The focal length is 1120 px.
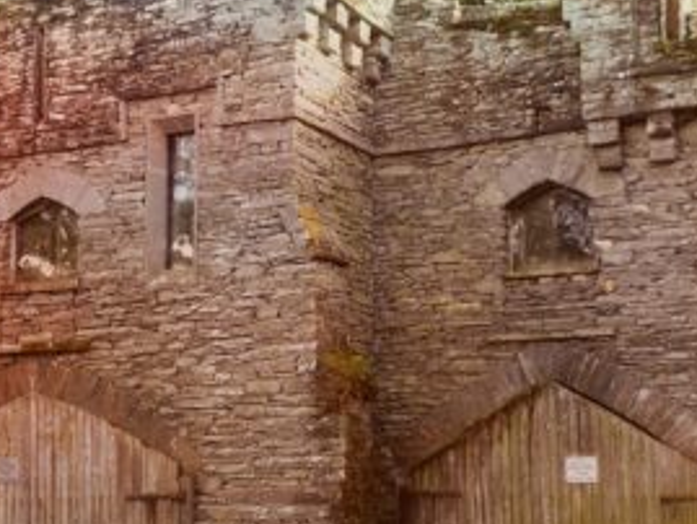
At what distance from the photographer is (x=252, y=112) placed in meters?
11.4

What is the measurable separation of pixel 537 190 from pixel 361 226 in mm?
1944

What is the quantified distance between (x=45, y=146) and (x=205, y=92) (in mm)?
2179

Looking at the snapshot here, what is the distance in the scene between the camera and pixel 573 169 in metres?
11.4

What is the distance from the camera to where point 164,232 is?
39.2 ft

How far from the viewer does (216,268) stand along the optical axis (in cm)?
1144

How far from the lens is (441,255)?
1203 cm

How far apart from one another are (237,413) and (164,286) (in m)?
1.63

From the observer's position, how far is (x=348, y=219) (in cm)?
1197

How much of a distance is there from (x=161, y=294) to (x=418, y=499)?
135 inches

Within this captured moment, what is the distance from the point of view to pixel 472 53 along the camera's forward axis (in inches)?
480

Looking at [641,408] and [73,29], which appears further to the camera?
[73,29]

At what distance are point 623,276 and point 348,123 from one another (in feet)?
10.9

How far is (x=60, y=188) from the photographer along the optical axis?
12.5 meters

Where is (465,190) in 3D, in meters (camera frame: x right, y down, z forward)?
(1.25, -0.76, 12.00)

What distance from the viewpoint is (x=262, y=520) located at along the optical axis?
35.1 ft

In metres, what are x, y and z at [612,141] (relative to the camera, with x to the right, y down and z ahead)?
(2.62, -1.19, 11.08)

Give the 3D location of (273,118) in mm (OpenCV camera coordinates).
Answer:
(-749, -1433, 11268)

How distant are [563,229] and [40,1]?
6.46 m
